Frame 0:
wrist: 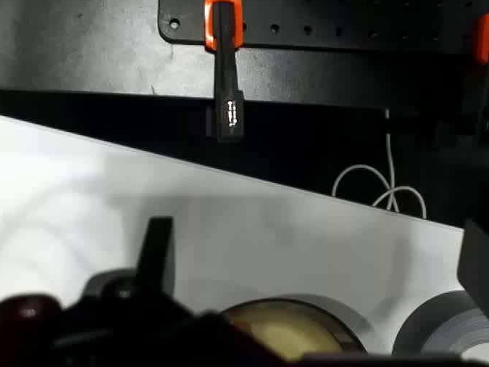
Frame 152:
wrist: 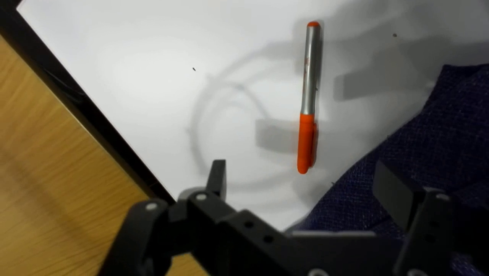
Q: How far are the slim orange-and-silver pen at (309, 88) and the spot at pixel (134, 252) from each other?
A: About 19.5cm, straight-line.
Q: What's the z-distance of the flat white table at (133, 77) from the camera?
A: It's 27.3cm away.
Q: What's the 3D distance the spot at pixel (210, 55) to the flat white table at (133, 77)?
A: Approximately 8.2cm.
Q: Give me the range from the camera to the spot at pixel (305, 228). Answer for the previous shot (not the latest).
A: Close to 52.3cm.
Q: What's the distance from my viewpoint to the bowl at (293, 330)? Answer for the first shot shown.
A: About 52.5cm.
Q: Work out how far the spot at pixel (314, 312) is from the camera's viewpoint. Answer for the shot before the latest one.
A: It's 49.1cm away.
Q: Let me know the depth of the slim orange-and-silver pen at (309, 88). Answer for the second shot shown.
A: It's 24.1cm away.
